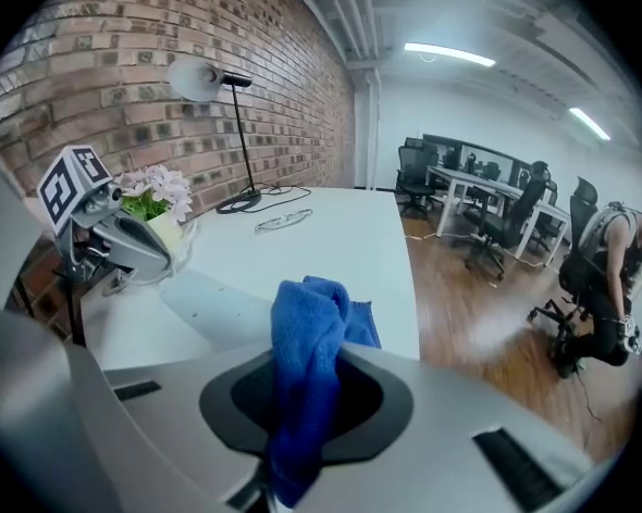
Pixel (404, 148) or pixel (325, 149): which one is nearer the camera?
Should be pixel (325, 149).
Camera distance of pixel (434, 221)?
7.4ft from the camera.
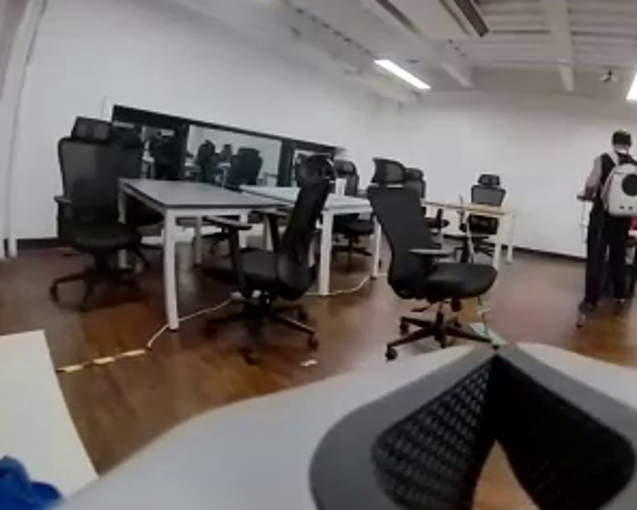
Pixel (480, 134) or pixel (409, 192): which one is nearer the camera?
Should be pixel (409, 192).
Camera distance of pixel (349, 343)?
7.1ft from the camera.
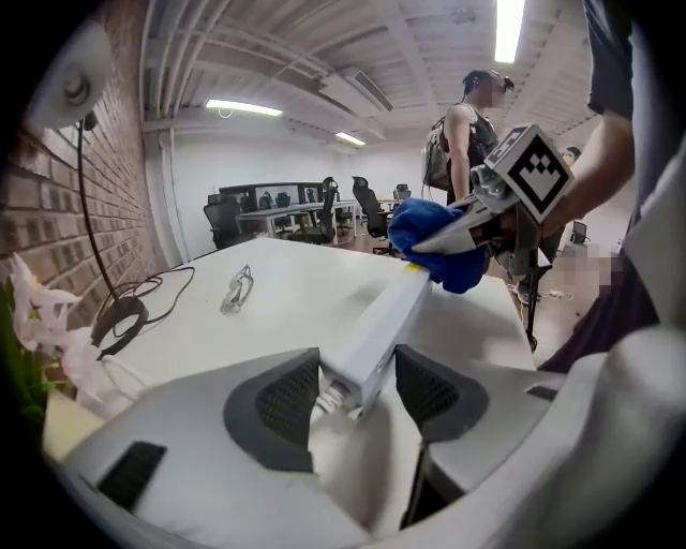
Pixel (252, 217) or pixel (313, 365): which one is nearer the camera?
Should be pixel (313, 365).
Camera distance of pixel (255, 227)?
8.6ft from the camera.
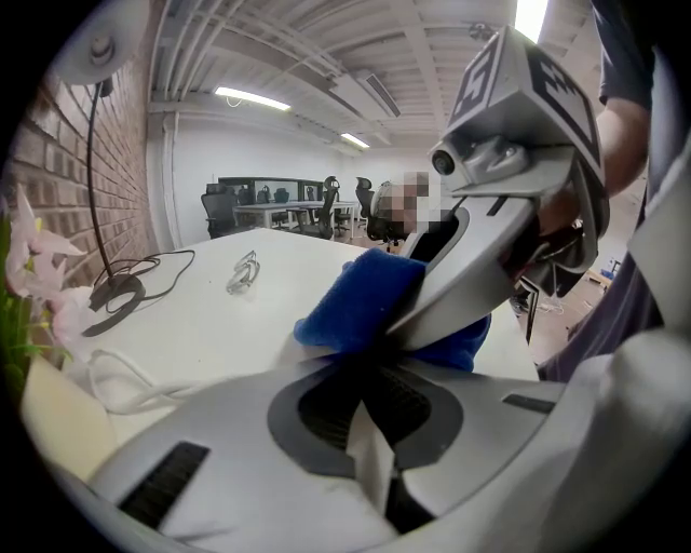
Pixel (267, 176) or pixel (363, 142): which one is nearer the camera?
Should be pixel (267, 176).
Camera distance of pixel (226, 361)?
0.4ft from the camera.
